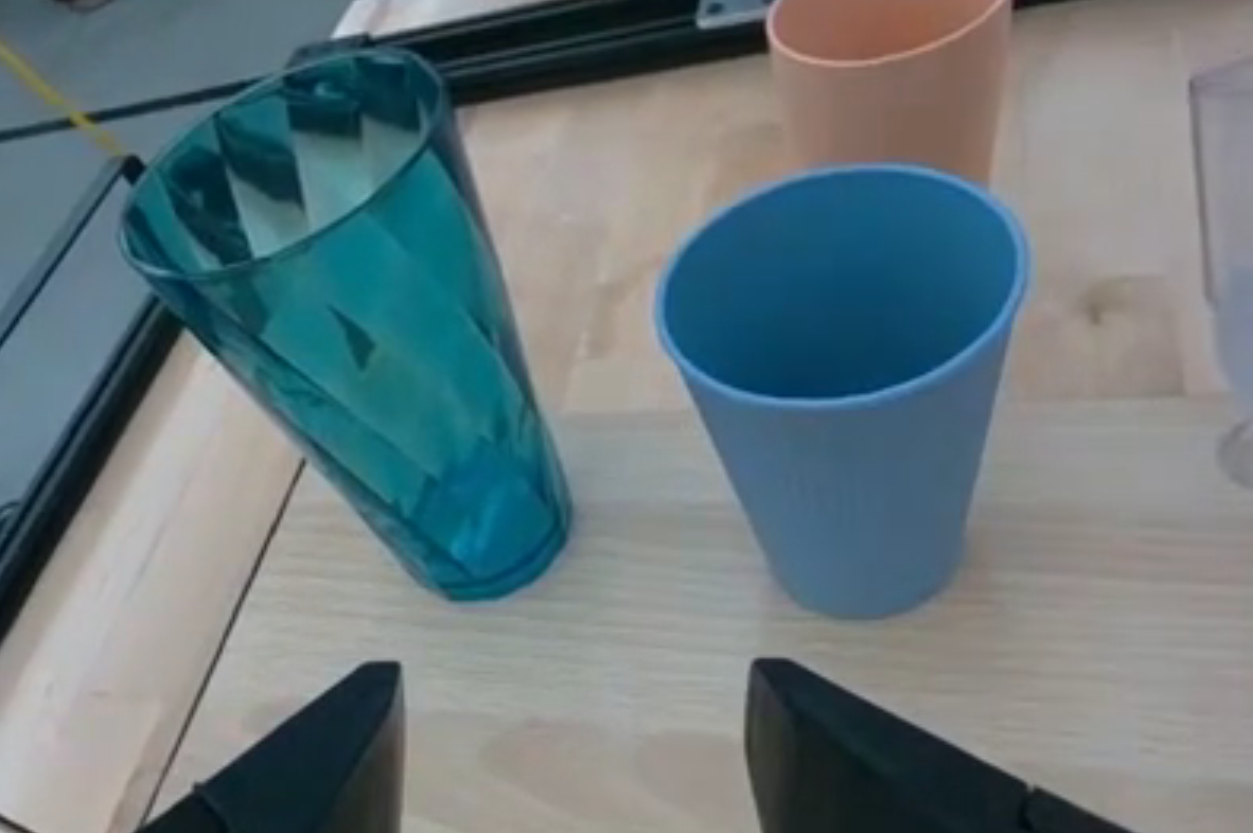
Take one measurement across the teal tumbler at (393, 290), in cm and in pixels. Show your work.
Actual size ≈ 15.1 cm
Edges: (226, 105), (565, 480)
Apparent size = √((565 − 226)² + (480 − 105)²) = 506 px
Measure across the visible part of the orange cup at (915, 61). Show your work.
Actual size ≈ 7.3 cm
Edges: (771, 49), (1003, 69)
Apparent size = √((1003 − 771)² + (69 − 49)²) = 233 px
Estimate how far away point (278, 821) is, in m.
0.070
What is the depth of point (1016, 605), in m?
0.285
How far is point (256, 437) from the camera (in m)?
0.518
